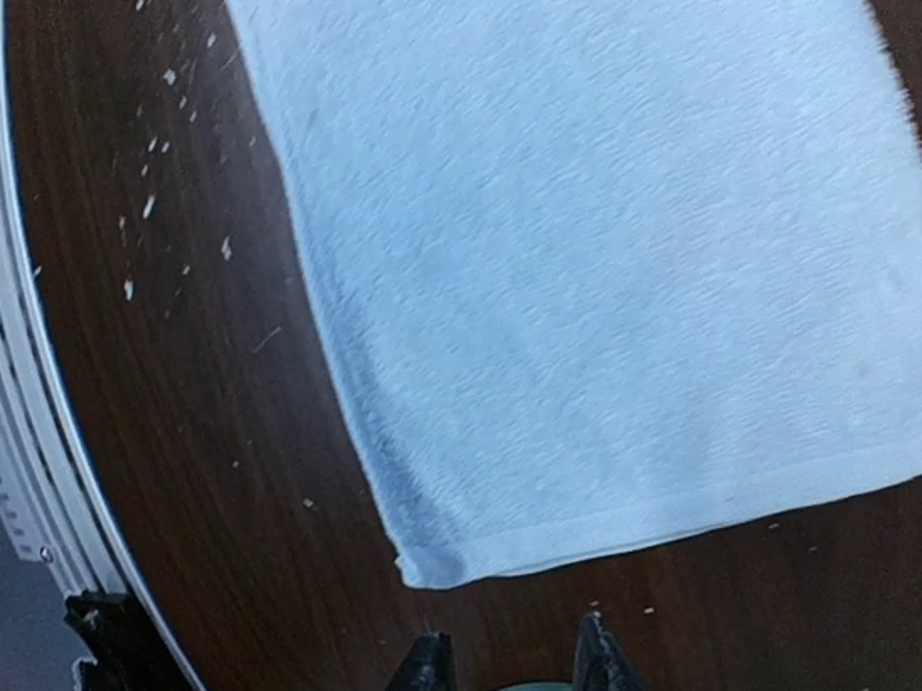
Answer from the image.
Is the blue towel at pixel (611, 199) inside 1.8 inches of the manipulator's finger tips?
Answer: no
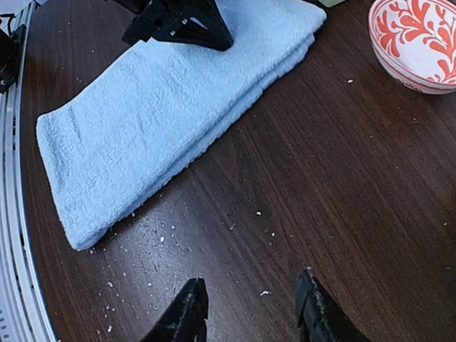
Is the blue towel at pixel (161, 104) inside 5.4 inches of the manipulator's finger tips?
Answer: no
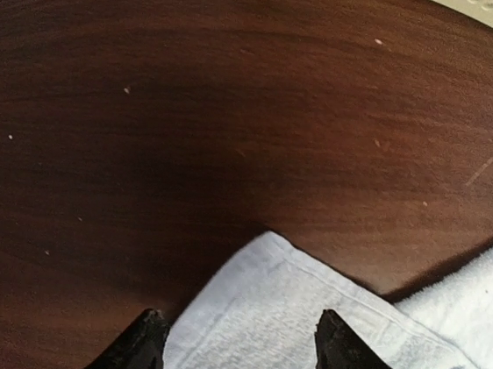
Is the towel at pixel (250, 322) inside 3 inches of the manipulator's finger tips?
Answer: yes
